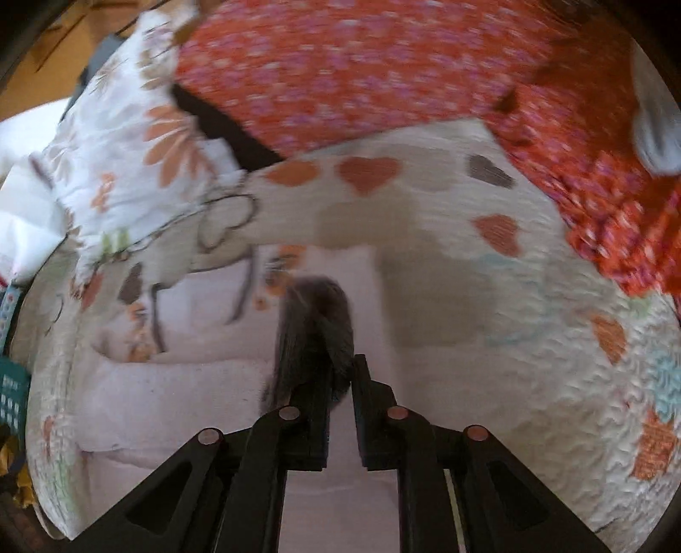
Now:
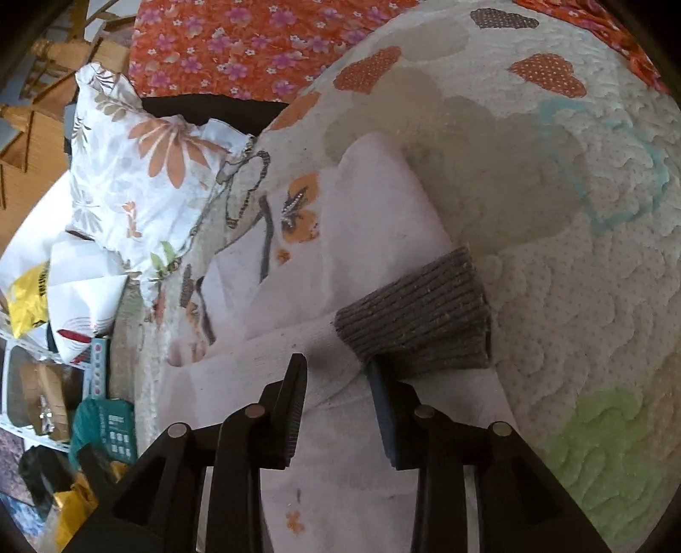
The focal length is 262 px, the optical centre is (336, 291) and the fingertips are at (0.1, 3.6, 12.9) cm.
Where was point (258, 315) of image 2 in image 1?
[226, 345]
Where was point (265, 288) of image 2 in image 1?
[238, 325]
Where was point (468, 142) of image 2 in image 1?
[423, 269]
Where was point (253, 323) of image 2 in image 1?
[219, 350]
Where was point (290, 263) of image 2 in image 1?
[268, 312]
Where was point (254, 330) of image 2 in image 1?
[219, 356]
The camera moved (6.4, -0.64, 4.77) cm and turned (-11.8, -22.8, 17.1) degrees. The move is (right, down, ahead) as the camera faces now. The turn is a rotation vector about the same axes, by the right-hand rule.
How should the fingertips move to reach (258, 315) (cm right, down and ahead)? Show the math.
In image 1: (226, 345)
Lens distortion: small
Without the rotation = (226, 345) rotated by (11.8, 22.8, -17.1) degrees = (347, 301)
Parallax in x = 347 - 258 = 89 px
Pixels from centre = 347 - 336 = 11 px
Depth = (focal length · move right - pixels from centre · move ahead) / parallax = (262 · 6.4 - 11 · 4.77) / 89 = (1676.8 - 52.47) / 89 = 1624.33 / 89 = 18.3 cm
Right of the camera ≈ -5.7 cm
Down from the camera ≈ 1.7 cm
From the fingertips = (right, down, depth) - fingertips = (-5.7, 1.7, 18.3) - (0.1, 3.6, 12.9) = (-5.8, -1.9, 5.4) cm
Between the fingers? no
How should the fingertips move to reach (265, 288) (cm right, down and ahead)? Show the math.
In image 1: (238, 325)
Lens distortion: small
Without the rotation = (238, 325) rotated by (11.8, 22.8, -17.1) degrees = (351, 281)
Parallax in x = 351 - 265 = 86 px
Pixels from centre = 351 - 336 = 15 px
Depth = (focal length · move right - pixels from centre · move ahead) / parallax = (262 · 6.4 - 15 · 4.77) / 86 = (1676.8 - 71.55) / 86 = 1605.25 / 86 = 18.7 cm
Right of the camera = (x - centre x) · depth / focal length = (265 - 336) · 18.7 / 262 = -5.1 cm
Down from the camera = (y - centre y) · depth / focal length = (288 - 291) · 18.7 / 262 = -0.2 cm
From the fingertips = (right, down, depth) - fingertips = (-5.1, -0.2, 18.7) - (0.1, 3.6, 12.9) = (-5.2, -3.8, 5.8) cm
Between the fingers? no
